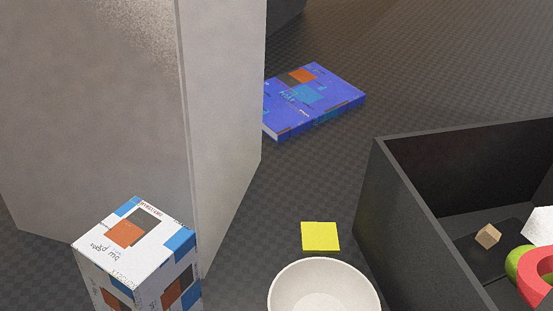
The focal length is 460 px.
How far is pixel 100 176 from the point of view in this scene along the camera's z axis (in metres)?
0.500

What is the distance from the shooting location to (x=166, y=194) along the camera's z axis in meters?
0.488

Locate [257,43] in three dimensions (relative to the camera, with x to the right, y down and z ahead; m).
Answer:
(-0.024, -0.141, 0.580)

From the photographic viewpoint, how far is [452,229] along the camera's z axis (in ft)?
2.160

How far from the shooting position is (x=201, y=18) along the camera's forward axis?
1.295ft

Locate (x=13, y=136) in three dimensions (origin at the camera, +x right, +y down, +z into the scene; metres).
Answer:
(-0.283, -0.021, 0.499)

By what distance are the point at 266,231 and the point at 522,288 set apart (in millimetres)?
317

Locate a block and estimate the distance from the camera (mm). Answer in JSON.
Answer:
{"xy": [488, 236], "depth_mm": 611}

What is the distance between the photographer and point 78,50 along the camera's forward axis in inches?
15.65

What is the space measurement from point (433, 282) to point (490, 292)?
0.179 m

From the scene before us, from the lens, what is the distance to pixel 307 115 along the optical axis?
2.704 ft

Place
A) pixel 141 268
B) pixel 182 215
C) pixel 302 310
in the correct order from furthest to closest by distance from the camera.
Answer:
1. pixel 302 310
2. pixel 182 215
3. pixel 141 268

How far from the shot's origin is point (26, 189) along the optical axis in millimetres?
558

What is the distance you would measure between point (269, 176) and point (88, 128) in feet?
1.072

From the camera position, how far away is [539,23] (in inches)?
47.94

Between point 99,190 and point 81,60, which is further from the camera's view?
point 99,190

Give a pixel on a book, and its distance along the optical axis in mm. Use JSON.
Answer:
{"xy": [305, 100], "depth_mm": 861}

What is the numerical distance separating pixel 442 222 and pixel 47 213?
0.535 m

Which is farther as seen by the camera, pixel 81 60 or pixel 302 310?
pixel 302 310

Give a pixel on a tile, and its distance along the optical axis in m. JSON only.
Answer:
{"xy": [319, 237], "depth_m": 0.631}
